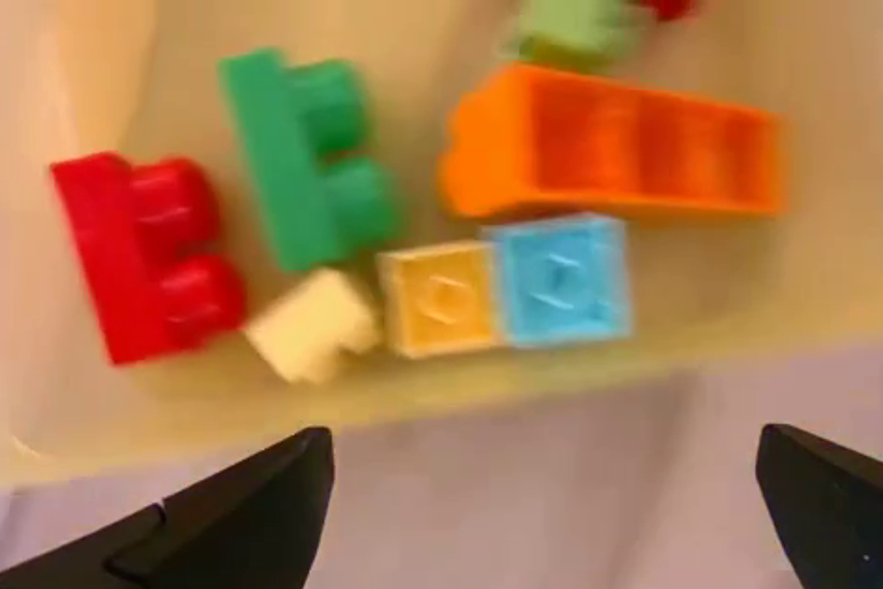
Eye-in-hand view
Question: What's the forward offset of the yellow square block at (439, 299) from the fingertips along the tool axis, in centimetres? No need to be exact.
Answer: Something like 8 centimetres.

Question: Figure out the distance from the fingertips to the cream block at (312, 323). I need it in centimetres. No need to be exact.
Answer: I'd put it at 10 centimetres.

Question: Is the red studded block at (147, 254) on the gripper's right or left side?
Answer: Hmm, left.

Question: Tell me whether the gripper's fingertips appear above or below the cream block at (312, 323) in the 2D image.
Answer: The gripper's fingertips appear below the cream block at (312, 323) in the 2D image.

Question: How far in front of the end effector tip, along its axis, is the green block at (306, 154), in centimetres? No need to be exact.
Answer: 9 centimetres or so.

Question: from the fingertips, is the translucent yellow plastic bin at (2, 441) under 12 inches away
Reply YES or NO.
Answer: YES

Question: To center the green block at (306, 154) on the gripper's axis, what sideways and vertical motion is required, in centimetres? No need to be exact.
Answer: The alignment correction needed for the green block at (306, 154) in the gripper's frame is 7 centimetres to the left and 5 centimetres up.

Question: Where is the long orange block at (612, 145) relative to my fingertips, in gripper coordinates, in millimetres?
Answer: The TCP reaches the long orange block at (612, 145) after a tool-frame translation of 22 millimetres to the right, 50 millimetres up and 79 millimetres forward.

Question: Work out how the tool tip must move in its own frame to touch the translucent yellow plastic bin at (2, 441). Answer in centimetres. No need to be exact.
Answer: It's 19 centimetres to the left, 5 centimetres down and 10 centimetres forward.

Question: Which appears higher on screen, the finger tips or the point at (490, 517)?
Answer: The finger tips are higher in the photo.

